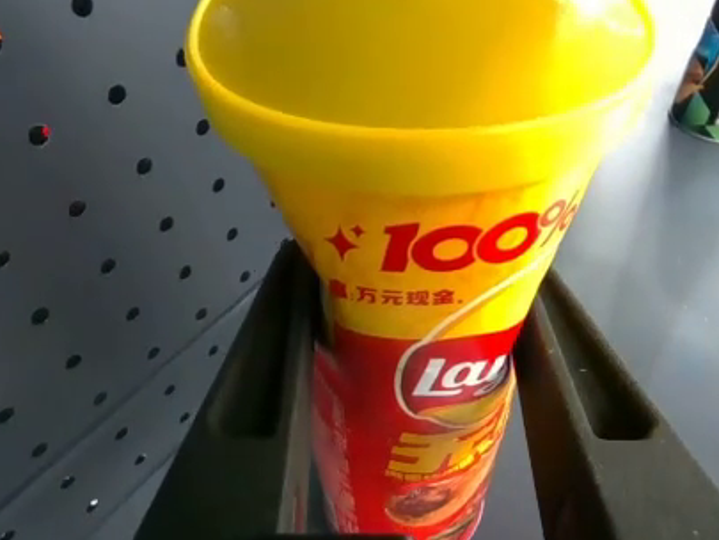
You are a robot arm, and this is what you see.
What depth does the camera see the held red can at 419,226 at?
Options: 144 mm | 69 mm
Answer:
69 mm
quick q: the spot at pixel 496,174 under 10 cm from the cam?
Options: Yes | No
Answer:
Yes
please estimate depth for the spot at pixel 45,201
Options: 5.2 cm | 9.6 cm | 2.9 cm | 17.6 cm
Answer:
17.6 cm
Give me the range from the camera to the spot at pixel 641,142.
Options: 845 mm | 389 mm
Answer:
389 mm
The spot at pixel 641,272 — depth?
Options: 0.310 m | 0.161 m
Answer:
0.310 m
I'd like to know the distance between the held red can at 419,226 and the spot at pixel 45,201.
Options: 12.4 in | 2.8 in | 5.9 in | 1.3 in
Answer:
5.9 in
